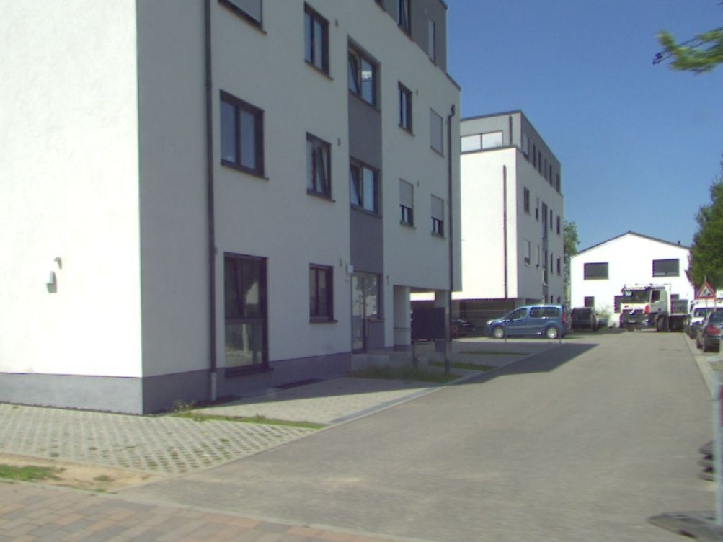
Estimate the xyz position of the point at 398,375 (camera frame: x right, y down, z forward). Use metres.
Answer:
(0.81, 2.27, 16.04)

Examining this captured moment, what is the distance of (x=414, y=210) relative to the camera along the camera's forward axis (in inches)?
916

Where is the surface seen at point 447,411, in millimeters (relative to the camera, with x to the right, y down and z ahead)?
(1338, 2151, 11507)

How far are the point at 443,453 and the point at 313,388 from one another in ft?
21.7

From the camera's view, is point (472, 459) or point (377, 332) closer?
point (472, 459)

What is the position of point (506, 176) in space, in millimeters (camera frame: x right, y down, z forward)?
(7503, -4768, 39861)

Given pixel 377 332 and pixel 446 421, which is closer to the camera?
pixel 446 421

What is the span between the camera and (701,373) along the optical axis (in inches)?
751

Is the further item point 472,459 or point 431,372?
point 431,372

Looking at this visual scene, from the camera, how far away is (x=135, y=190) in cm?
1061

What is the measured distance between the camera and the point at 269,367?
1425 cm

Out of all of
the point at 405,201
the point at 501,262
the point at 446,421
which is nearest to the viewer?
the point at 446,421

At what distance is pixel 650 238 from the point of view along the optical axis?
64212 millimetres

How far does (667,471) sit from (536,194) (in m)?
39.6

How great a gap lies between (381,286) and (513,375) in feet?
14.8

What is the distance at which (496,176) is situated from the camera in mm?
40093

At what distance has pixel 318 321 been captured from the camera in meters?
16.5

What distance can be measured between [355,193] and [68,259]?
11362 millimetres

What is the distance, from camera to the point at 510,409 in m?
11.8

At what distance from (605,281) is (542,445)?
59493mm

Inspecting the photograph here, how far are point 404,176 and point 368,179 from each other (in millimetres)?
1738

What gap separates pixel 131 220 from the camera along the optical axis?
10611mm

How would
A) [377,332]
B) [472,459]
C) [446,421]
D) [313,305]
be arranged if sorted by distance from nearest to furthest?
[472,459]
[446,421]
[313,305]
[377,332]
